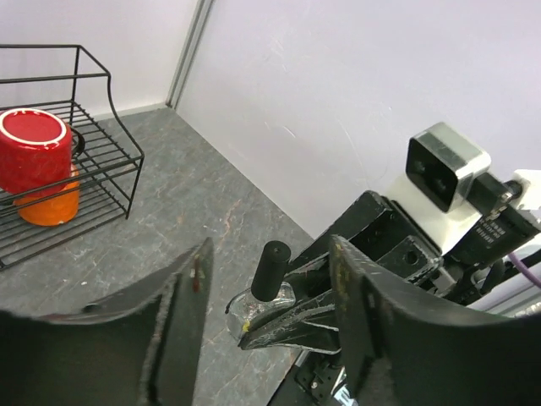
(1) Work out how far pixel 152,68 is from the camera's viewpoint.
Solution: 86.3 cm, roughly.
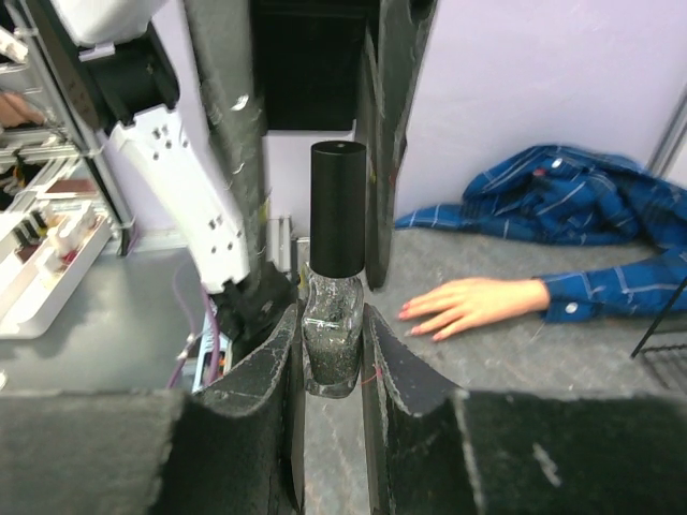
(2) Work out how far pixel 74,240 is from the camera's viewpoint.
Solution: 69.8 cm, roughly.
